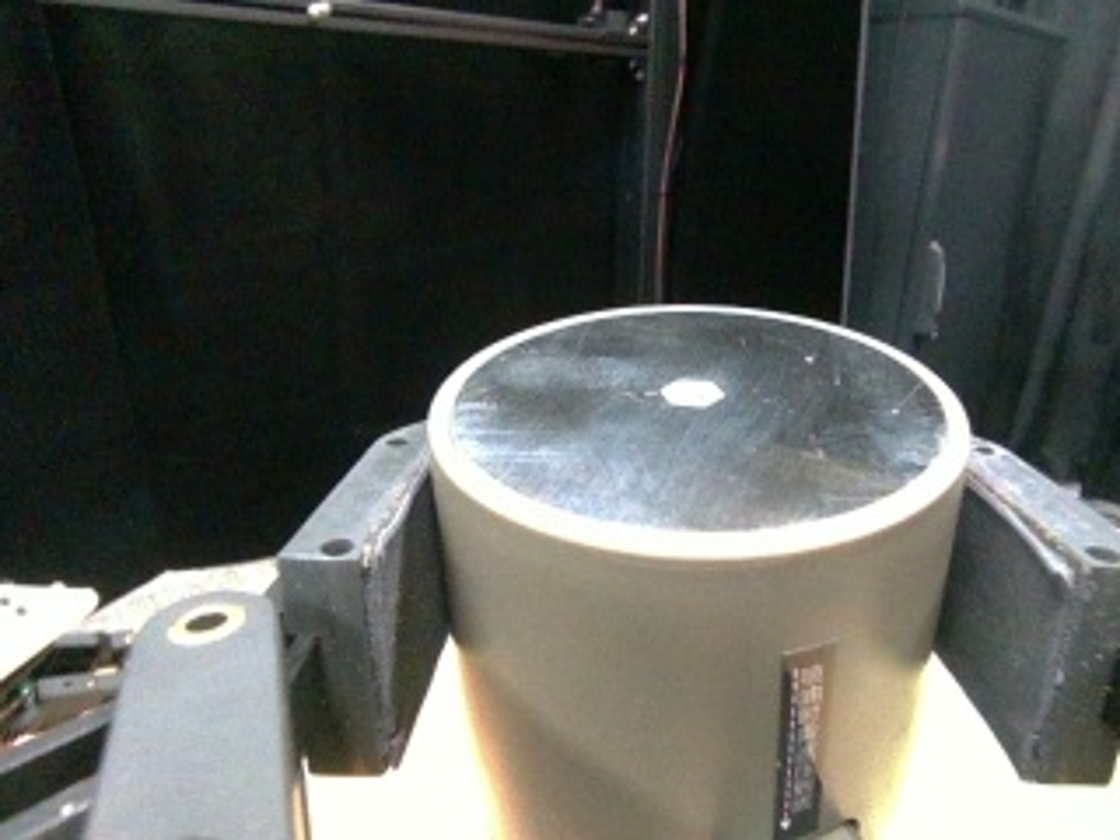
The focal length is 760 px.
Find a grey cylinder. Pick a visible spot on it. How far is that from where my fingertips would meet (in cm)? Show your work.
Where the fingertips would meet: at (674, 464), depth ≈ 11.2 cm
Grey cylinder: at (701, 456), depth ≈ 7.9 cm
Forward = object depth - fingertip depth = 7.9 - 11.2 = -3.3 cm
Right of the fingertips ≈ 0.0 cm
Down from the fingertips ≈ -0.3 cm
Distance = √(forward² + right² + down²) = √((-3.3)² + 0.0² + (-0.3)²) = 3.3 cm
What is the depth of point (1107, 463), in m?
1.909
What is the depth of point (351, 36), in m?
1.182
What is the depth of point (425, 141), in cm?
131.2
